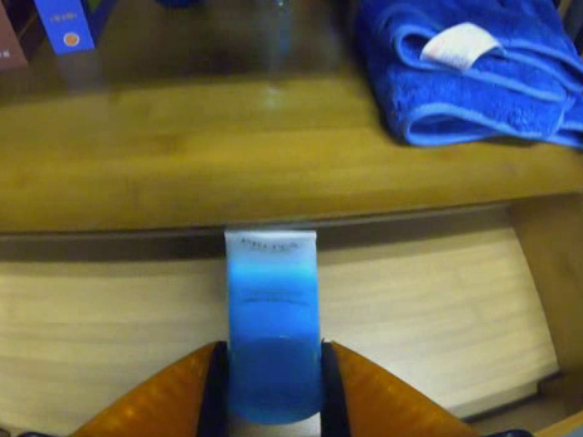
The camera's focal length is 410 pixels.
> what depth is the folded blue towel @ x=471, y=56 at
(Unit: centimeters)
The depth is 19.4 cm.
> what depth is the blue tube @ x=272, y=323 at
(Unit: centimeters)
The depth is 15.2 cm.
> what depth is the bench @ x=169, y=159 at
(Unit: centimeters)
The depth is 23.0 cm.
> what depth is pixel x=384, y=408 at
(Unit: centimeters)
The depth is 9.7 cm.
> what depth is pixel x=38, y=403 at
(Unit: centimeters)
The depth is 24.1 cm.
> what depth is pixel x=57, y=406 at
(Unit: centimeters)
The depth is 24.4 cm.
